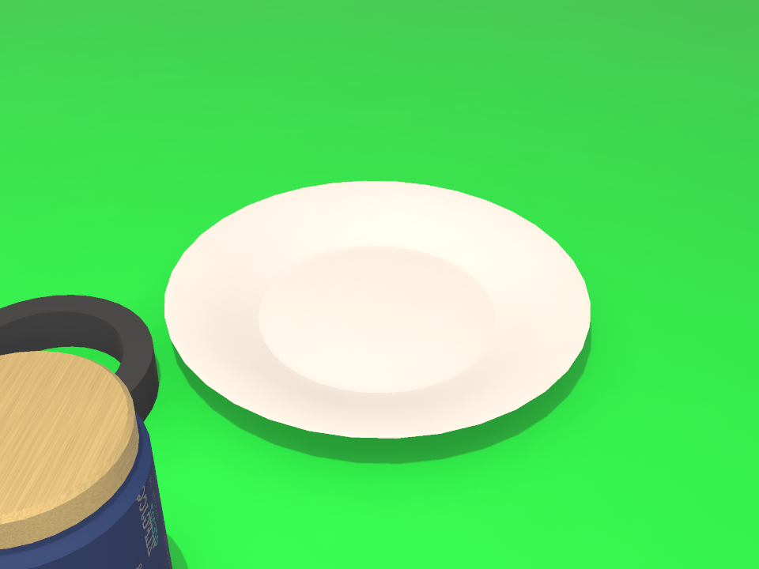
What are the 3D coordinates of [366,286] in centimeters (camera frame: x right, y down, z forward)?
(-0.8, 0.1, 56.1)

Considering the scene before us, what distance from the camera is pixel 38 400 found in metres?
0.326

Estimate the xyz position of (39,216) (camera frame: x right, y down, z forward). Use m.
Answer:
(-0.218, -0.043, 0.622)

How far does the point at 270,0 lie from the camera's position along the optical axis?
3.093ft

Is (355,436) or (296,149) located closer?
(355,436)

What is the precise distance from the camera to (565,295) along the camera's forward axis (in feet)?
1.752

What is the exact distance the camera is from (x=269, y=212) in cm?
59.7

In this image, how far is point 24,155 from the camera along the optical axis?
2.253 feet

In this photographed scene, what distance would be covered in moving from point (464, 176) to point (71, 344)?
0.960 ft

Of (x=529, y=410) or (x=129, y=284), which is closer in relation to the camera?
(x=529, y=410)

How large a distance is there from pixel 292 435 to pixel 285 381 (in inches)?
1.22

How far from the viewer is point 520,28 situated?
0.895 m

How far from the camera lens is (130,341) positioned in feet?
1.595

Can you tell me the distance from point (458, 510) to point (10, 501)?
0.207 m

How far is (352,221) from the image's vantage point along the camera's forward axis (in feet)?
1.983

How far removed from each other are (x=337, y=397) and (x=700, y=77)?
500 millimetres

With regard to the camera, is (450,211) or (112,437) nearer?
(112,437)
